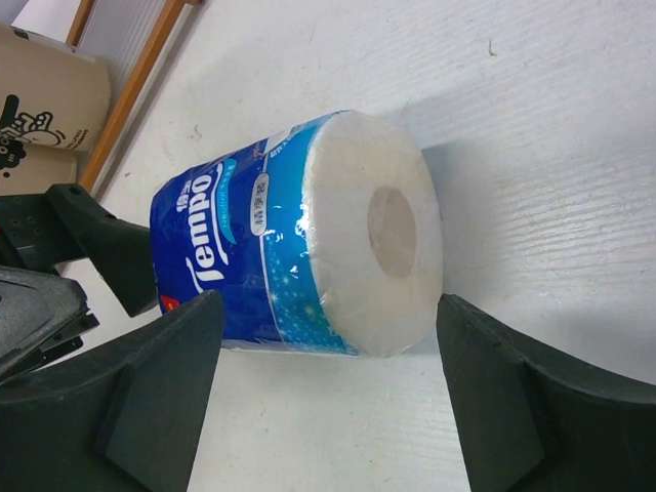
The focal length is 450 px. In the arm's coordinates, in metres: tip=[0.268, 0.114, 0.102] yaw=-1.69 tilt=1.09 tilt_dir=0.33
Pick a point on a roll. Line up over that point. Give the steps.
Roll: at (297, 224)
Spot straight below the gripper: (363, 297)
Offset right in the picture ~ -0.012 m
Offset up in the picture ~ 0.026 m
Picture right, in the arm's axes = (cos(yaw), sin(yaw)) = (cos(-1.69), sin(-1.69)) = (-0.119, -0.993)
Picture up, in the arm's axes = (-sin(yaw), cos(yaw)) = (0.993, -0.119)
Move = offset right * picture right + offset up * picture up = -0.012 * (-0.119, -0.993) + 0.026 * (0.993, -0.119) = (0.027, 0.009) m
Goal = tip + move = (0.268, 0.114) + (0.027, 0.009) = (0.295, 0.123) m
Distance to move = sqrt(0.027**2 + 0.009**2) = 0.028 m
Lined up already (within 0.02 m)? 0.028 >= 0.02, so no
